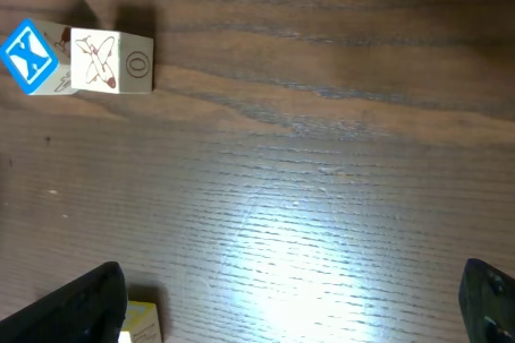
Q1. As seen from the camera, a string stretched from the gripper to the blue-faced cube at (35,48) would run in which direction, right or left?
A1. left

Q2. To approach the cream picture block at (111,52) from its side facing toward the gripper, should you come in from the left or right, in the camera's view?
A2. right

